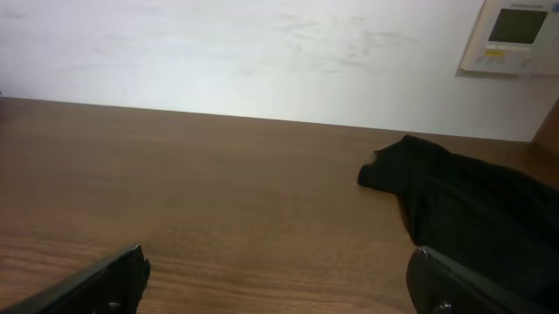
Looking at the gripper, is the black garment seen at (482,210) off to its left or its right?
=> Right
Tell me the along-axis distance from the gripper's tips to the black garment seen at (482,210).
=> 24.5 centimeters
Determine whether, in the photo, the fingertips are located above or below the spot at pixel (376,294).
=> Above
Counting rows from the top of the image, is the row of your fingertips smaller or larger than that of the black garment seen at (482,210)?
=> Larger
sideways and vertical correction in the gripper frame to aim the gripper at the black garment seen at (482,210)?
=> 27.6 centimeters right / 15.4 centimeters down
